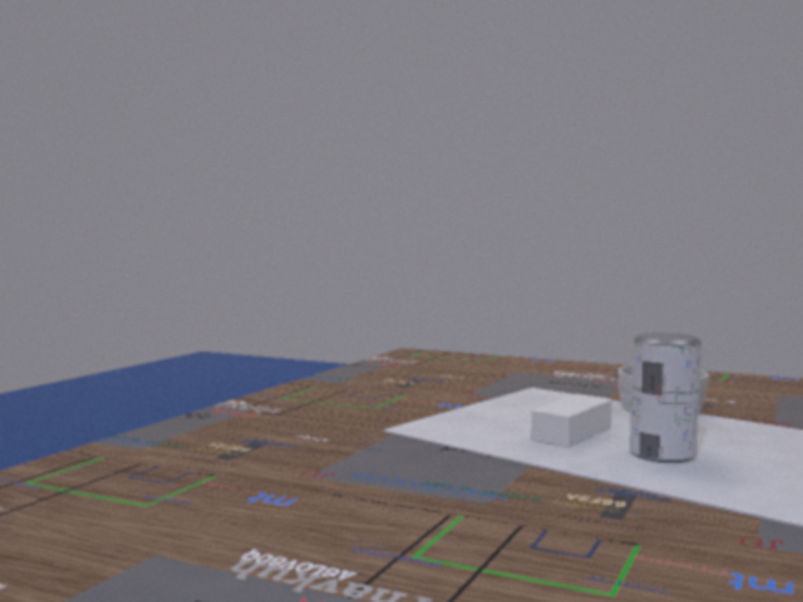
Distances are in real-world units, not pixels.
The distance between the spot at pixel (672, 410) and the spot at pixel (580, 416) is 110 millimetres.
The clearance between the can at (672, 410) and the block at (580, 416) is 55 millimetres.
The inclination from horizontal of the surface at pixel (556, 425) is 89°.
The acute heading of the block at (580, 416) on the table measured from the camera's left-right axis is 50°.
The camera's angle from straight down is 84°.
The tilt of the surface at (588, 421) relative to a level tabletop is 89°.
